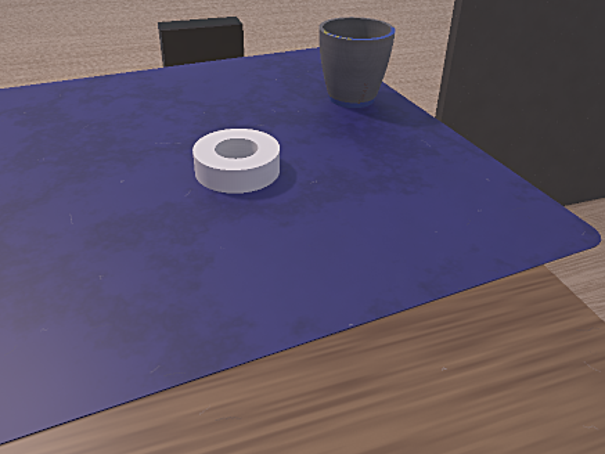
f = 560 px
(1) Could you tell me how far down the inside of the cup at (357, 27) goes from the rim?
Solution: Roughly 7 centimetres
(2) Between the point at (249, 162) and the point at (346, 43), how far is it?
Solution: Roughly 15 centimetres
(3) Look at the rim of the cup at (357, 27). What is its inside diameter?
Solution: Roughly 6 centimetres
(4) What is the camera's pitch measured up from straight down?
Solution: Roughly 53°
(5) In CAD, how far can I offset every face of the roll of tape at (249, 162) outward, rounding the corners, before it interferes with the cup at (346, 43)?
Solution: Roughly 11 centimetres
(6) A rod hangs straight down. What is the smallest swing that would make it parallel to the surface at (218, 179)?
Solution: Roughly 0°
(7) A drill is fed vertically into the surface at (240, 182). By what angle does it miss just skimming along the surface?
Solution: Roughly 0°
